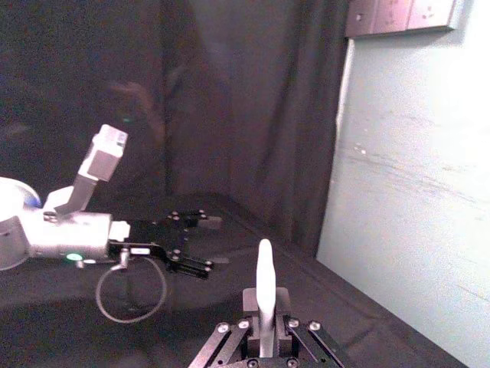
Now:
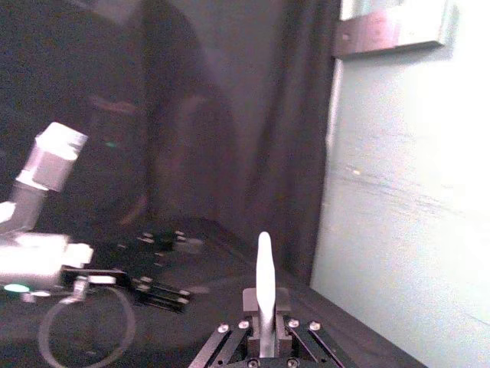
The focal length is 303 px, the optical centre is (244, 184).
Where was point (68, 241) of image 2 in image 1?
[112, 219]
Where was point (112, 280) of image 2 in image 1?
[148, 252]
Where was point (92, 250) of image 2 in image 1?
[130, 226]
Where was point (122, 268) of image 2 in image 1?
[155, 242]
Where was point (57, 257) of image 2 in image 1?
[105, 233]
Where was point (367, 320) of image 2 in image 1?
[369, 289]
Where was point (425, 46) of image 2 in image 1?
[436, 30]
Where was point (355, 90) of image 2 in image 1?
[366, 71]
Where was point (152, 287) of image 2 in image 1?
[182, 258]
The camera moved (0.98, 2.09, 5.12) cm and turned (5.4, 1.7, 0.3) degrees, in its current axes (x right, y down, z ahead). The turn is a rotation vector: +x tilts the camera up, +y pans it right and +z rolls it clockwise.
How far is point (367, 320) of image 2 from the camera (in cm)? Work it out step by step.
Match in image 1: (369, 289)
Lens distortion: small
With the camera's turn undone = (369, 289) rotated by (-5.4, -1.7, -0.3) degrees = (364, 320)
Parallax in x = 364 − 367 = -3 px, too small to triangulate
Depth by eye ≈ 79.8 cm
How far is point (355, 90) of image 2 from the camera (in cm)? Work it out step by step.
Match in image 1: (366, 71)
Lens distortion: small
With the camera's turn undone = (366, 71) rotated by (-5.4, -1.7, -0.3) degrees = (352, 103)
Parallax in y = 103 − 90 = 13 px
Pixels from centre = 103 − 184 = -81 px
Depth = (focal length × move down − pixels from centre × move ahead) / parallax = (303 × 2.09 − (-81) × 5.12) / 13 = (633.27 − (-414.72)) / 13 = 1047.99 / 13 = 80.6 cm
